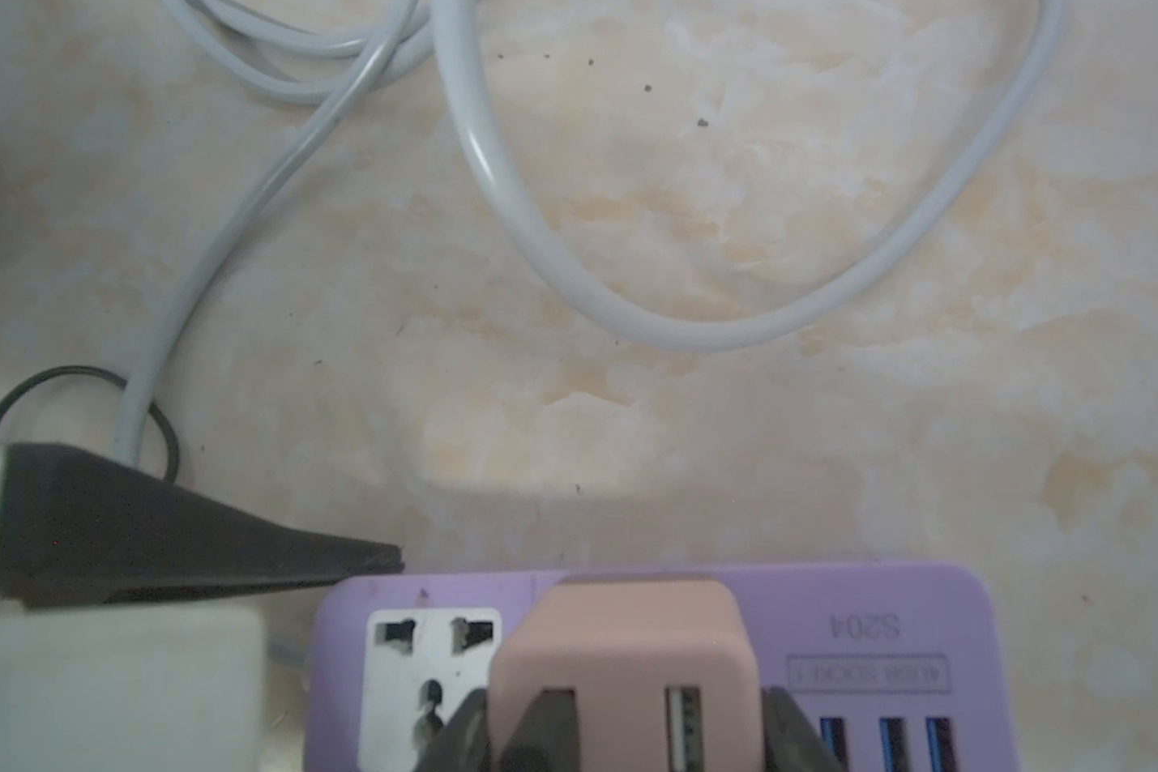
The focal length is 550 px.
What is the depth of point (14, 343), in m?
0.19
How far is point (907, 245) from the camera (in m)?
0.16
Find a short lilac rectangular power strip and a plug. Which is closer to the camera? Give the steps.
Short lilac rectangular power strip: at (873, 638), depth ≈ 10.9 cm
Plug: at (642, 645), depth ≈ 7.9 cm
Comparison: 7.9 < 10.9
Answer: plug
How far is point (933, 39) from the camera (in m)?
0.17
